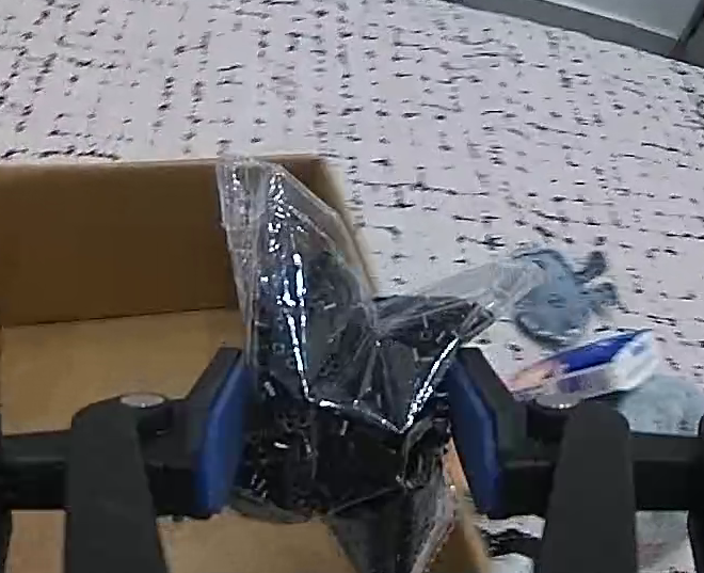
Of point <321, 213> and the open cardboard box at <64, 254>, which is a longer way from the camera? the open cardboard box at <64, 254>
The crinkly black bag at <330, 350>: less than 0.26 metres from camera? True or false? True
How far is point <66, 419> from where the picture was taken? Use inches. Close to 12.7 inches.
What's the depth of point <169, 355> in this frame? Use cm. Point <169, 355> sits about 35.6 centimetres away.
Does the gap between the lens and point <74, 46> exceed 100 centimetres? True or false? False
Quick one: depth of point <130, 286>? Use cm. Approximately 34.8 centimetres.
